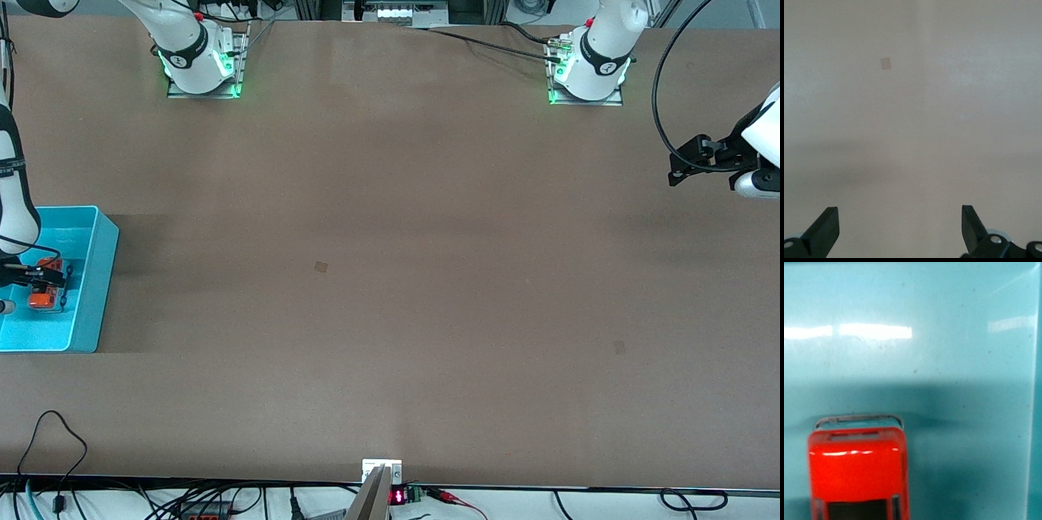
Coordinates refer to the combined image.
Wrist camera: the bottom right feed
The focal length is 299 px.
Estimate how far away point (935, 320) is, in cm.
17.1
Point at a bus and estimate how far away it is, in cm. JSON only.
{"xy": [859, 485], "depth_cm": 13.5}
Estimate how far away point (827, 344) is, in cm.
17.2
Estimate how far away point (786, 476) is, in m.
0.186
